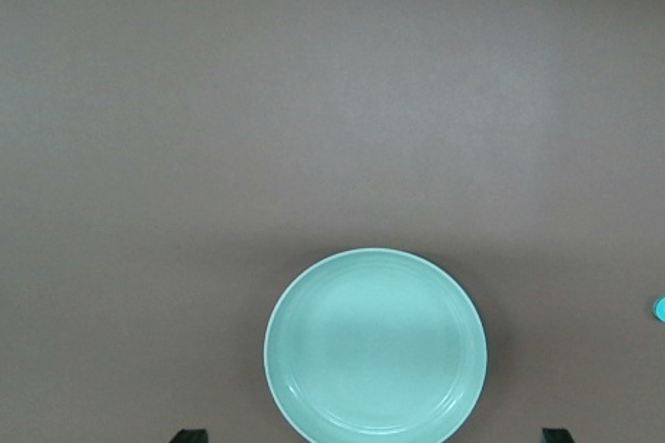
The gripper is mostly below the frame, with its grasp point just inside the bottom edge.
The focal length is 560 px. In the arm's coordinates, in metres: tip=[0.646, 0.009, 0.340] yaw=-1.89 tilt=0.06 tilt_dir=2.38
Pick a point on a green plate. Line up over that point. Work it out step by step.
Green plate: at (374, 354)
Going straight down, the gripper lands at: (409, 244)
Gap right in the image ≈ -0.035 m
Gap up in the image ≈ -0.101 m
Image right, in the arm's axes = (cos(yaw), sin(yaw)) = (cos(-1.89), sin(-1.89)) = (-0.314, -0.949)
Image up, in the arm's axes = (-sin(yaw), cos(yaw)) = (0.949, -0.314)
Move = gap right × image right + gap up × image up = -0.035 × (-0.314, -0.949) + (-0.101) × (0.949, -0.314) = (-0.085, 0.065) m
Target = tip + move = (0.646, 0.009) + (-0.085, 0.065) = (0.561, 0.074) m
Length of the move = √((-0.085)² + 0.065²) = 0.107 m
Already lined up (within 0.02 m)? 0.107 ≥ 0.02, so no
